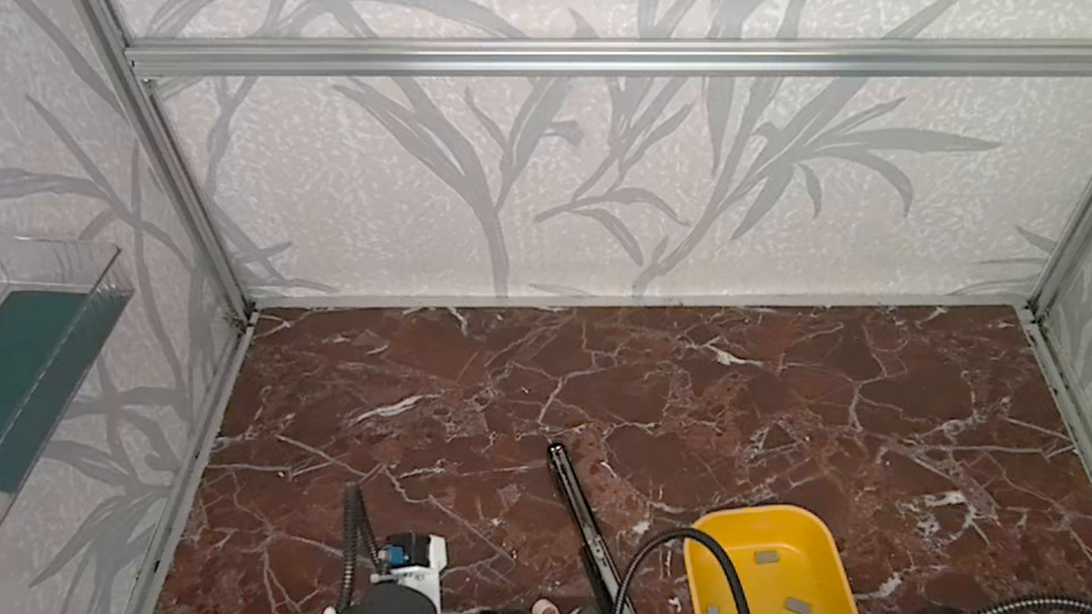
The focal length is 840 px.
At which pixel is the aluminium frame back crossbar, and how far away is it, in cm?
(576, 56), 98.2 cm
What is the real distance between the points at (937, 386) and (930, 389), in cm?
1.4
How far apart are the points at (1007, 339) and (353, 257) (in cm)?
94.9
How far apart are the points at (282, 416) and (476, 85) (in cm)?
49.2
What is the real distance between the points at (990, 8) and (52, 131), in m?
1.02
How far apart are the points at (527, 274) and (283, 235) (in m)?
0.34
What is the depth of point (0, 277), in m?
0.80
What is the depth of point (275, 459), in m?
1.07
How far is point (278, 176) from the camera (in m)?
1.10
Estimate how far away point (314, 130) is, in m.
1.06
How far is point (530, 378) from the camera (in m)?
1.15
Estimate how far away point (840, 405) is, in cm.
113.0
